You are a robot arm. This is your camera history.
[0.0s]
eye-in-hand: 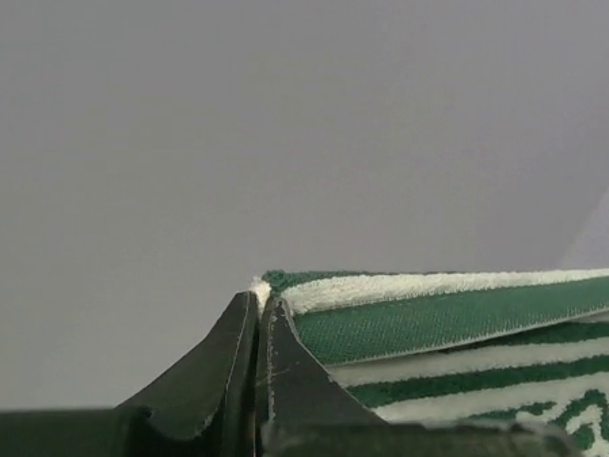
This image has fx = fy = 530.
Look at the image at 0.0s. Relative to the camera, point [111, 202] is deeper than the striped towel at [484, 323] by 28.3 centimeters.
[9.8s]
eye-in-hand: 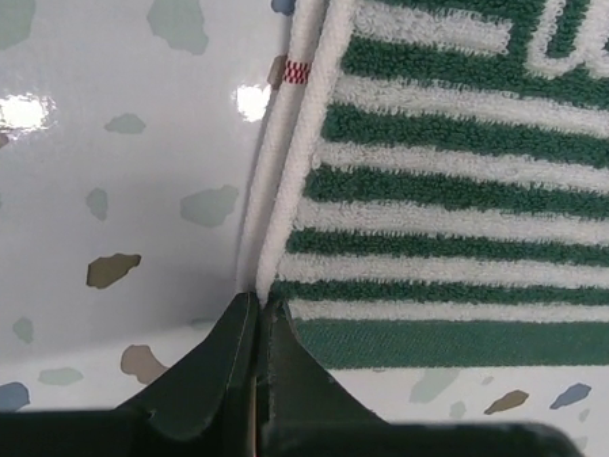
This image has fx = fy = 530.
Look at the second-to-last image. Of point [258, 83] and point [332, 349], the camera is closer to point [332, 349].
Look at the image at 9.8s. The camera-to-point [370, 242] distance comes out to 15.2 centimeters.
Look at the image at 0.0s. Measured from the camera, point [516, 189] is 70.2 centimeters away.
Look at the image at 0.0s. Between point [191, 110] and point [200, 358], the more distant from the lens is point [191, 110].
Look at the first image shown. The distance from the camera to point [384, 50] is 49.5 centimeters.
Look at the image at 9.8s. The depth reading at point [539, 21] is 13.1 centimeters.
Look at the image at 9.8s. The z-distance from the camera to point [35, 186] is 12.0 centimeters.
